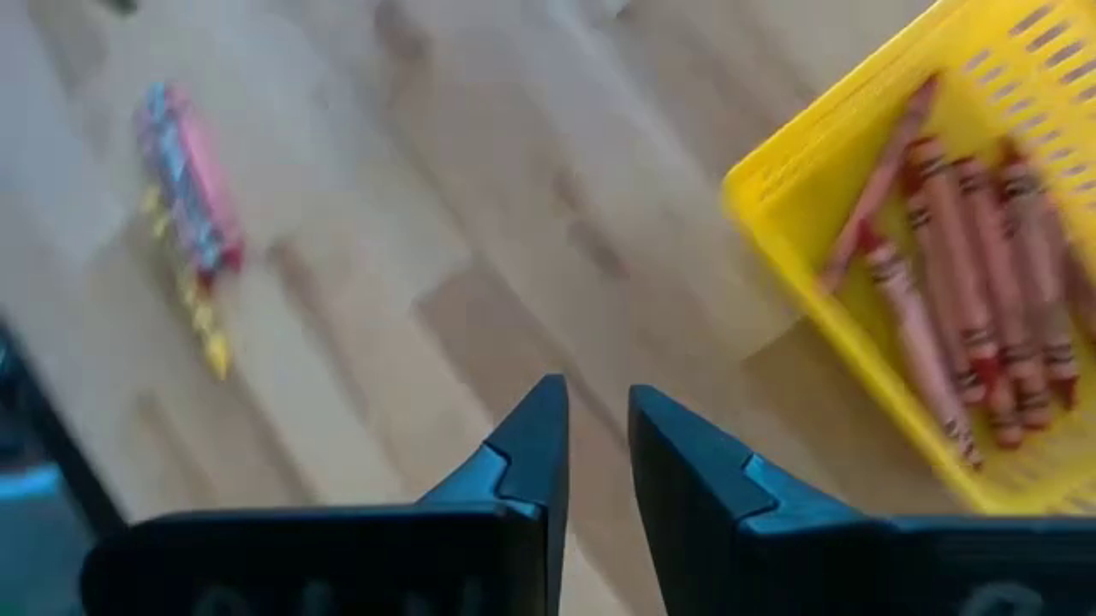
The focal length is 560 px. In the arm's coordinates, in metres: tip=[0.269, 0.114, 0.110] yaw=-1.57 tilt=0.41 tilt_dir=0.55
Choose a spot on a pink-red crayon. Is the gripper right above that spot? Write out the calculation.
Pink-red crayon: pixel (893, 276)
Where the gripper would land: (650, 351)
Offset right in the picture ≈ 0.086 m
Offset up in the picture ≈ 0.029 m
Picture right, in the arm's axes = (cos(yaw), sin(yaw)) = (cos(-1.57), sin(-1.57)) = (0.001, -1.000)
Picture up, in the arm's axes = (-sin(yaw), cos(yaw)) = (1.000, 0.001)
Move = offset right · picture right + offset up · picture up = 0.086 · (0.001, -1.000) + 0.029 · (1.000, 0.001) = (0.029, -0.086) m
Goal = tip + move = (0.269, 0.114) + (0.029, -0.086) = (0.298, 0.028) m
Distance to move = √(0.029² + (-0.086)²) = 0.091 m
Lined up (within 0.02 m)? 0.091 ≥ 0.02, so no
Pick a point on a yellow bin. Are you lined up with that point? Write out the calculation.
Yellow bin: pixel (1011, 48)
Where the gripper would land: (650, 351)
Offset right in the picture ≈ 0.115 m
Offset up in the picture ≈ 0.101 m
Picture right, in the arm's axes = (cos(yaw), sin(yaw)) = (cos(-1.57), sin(-1.57)) = (0.001, -1.000)
Picture up, in the arm's axes = (-sin(yaw), cos(yaw)) = (1.000, 0.001)
Move = offset right · picture right + offset up · picture up = 0.115 · (0.001, -1.000) + 0.101 · (1.000, 0.001) = (0.101, -0.115) m
Goal = tip + move = (0.269, 0.114) + (0.101, -0.115) = (0.370, -0.001) m
Distance to move = √(0.101² + (-0.115)²) = 0.153 m
Lined up (within 0.02 m)? 0.153 ≥ 0.02, so no
